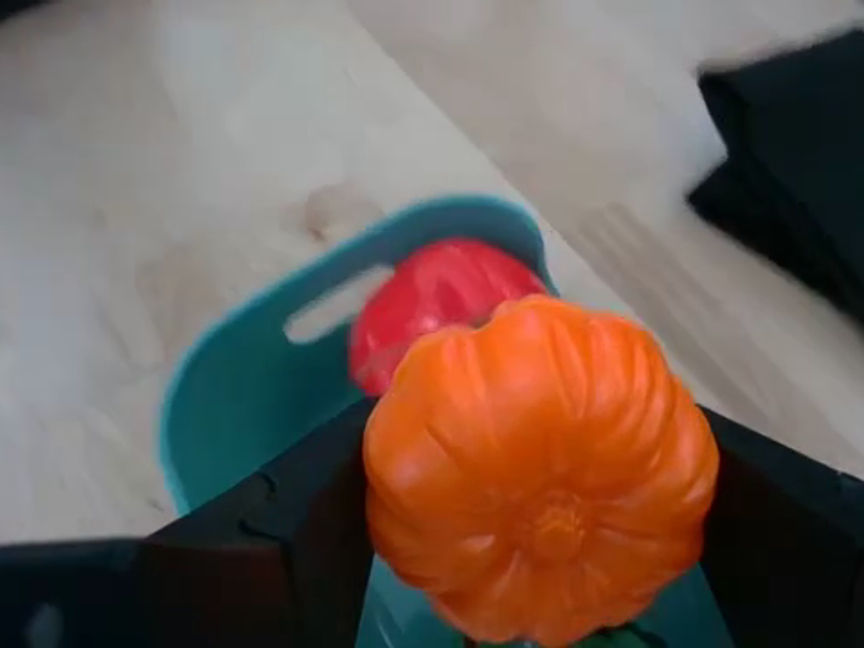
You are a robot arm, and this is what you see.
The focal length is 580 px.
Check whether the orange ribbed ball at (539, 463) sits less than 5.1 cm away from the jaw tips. yes
